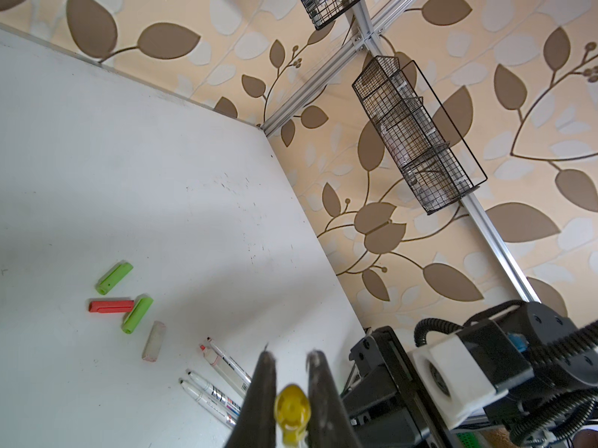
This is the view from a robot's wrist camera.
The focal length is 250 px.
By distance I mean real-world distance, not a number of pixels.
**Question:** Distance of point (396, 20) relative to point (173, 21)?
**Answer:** Around 57.0 cm.

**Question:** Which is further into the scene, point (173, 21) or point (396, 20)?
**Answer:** Point (396, 20).

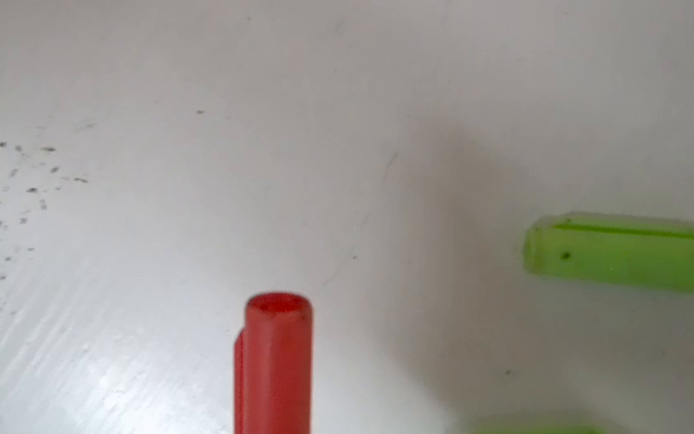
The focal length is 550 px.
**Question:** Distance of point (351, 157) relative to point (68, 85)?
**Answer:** Around 9.1 cm.

